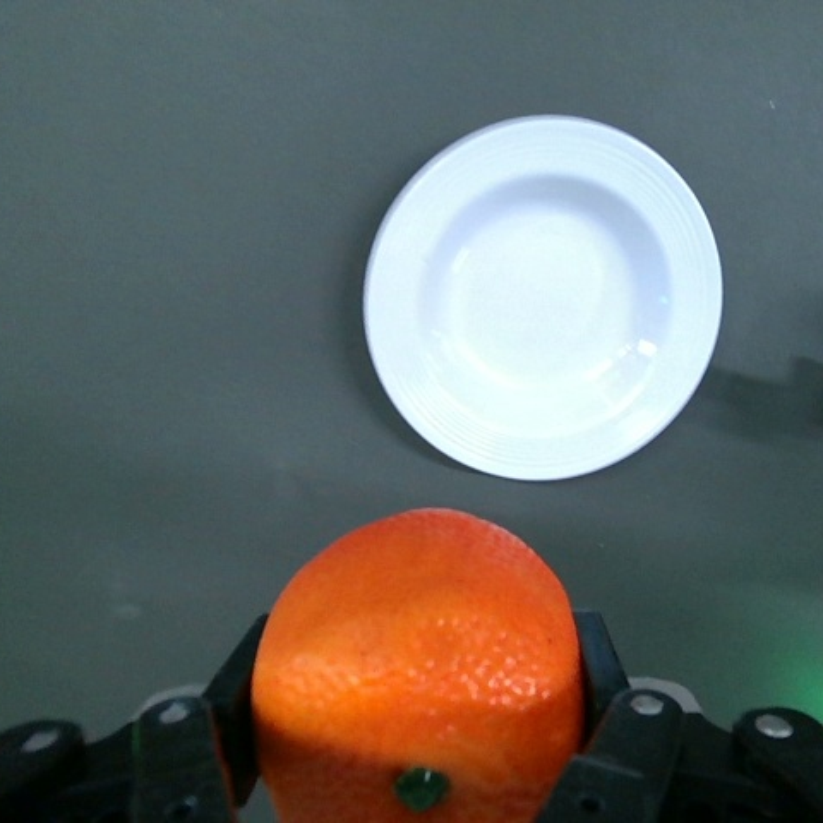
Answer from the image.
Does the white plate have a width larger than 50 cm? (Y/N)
N
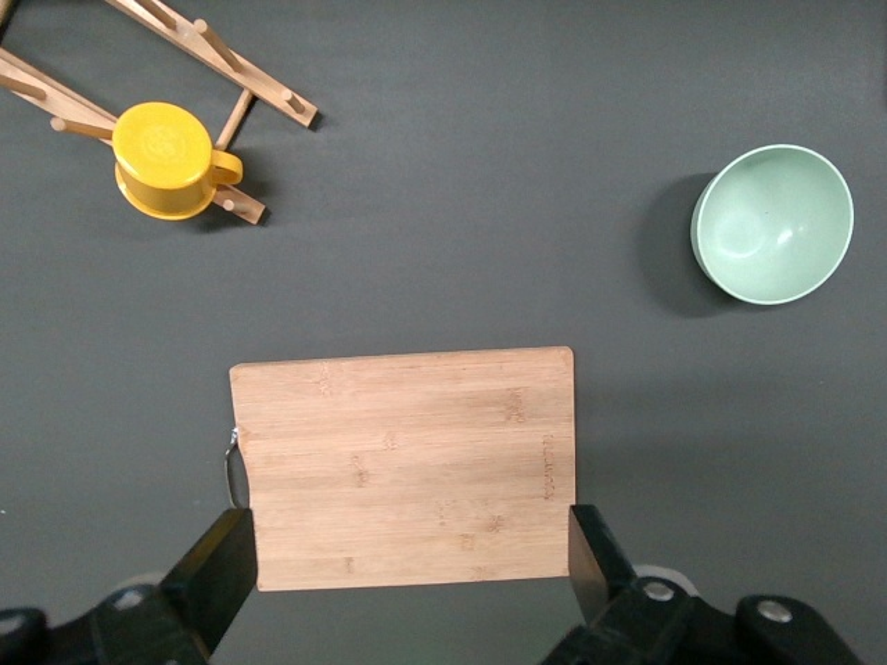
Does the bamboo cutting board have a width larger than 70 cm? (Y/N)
N
